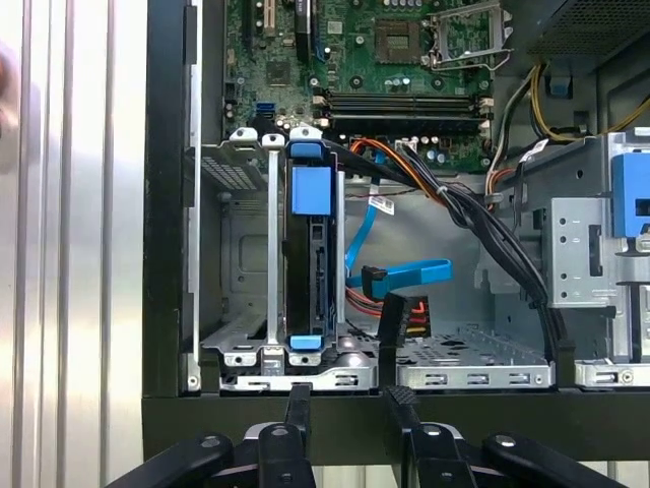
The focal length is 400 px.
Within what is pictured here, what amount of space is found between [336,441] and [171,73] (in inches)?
8.12

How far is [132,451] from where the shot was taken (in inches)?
14.68

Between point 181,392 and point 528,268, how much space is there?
0.22m

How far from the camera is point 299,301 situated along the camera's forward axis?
22.5cm

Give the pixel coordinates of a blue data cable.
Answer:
[406,276]

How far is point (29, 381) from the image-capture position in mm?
369

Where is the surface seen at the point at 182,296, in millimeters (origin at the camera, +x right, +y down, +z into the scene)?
(-72, 24, 205)

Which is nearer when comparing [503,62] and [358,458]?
[358,458]

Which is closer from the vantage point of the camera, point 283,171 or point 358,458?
point 358,458

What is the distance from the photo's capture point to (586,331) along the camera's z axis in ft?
0.79

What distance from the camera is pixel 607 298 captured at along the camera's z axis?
0.22 meters

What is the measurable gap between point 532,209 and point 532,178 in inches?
0.96

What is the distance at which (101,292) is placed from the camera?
0.37 m

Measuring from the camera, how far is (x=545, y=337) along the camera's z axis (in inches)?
9.50

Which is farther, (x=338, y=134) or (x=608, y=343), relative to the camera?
(x=338, y=134)

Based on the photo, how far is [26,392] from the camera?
368 mm

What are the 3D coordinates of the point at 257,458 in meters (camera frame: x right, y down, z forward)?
(-0.017, 0.054, 0.105)

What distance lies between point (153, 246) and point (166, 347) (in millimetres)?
51
